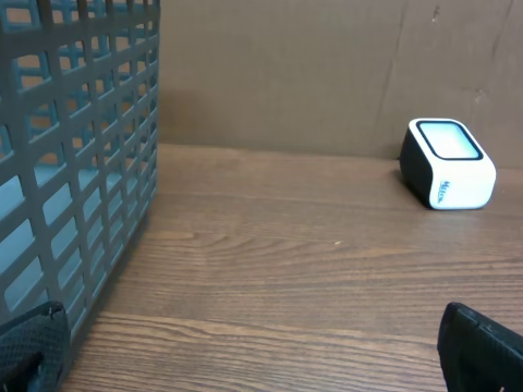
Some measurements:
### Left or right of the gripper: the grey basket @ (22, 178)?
left

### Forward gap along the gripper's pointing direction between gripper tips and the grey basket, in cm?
6.8 centimeters

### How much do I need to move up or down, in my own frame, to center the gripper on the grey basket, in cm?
1.3 centimeters up

